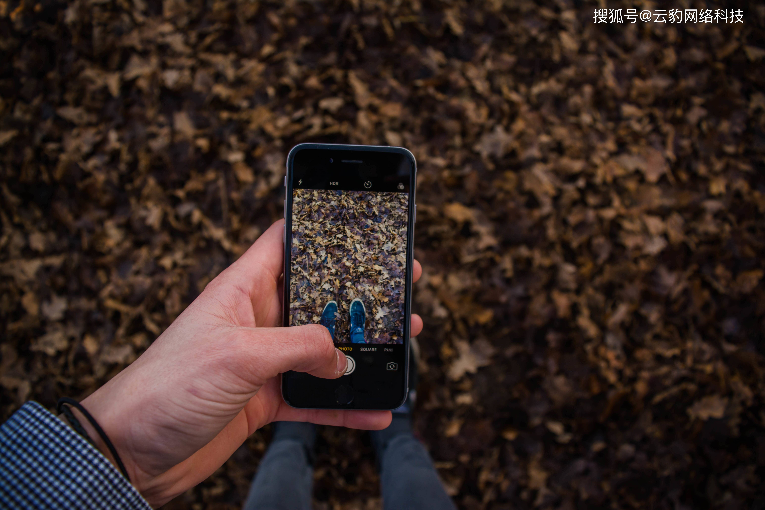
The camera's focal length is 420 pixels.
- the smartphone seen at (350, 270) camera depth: 24.4 centimeters
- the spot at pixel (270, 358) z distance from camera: 19.6 centimeters
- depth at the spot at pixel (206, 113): 34.9 centimeters
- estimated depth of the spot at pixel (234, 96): 35.0 centimeters
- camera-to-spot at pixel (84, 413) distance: 18.1 centimeters
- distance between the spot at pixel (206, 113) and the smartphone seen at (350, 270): 20.8 centimeters
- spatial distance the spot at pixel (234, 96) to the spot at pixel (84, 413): 26.1 centimeters
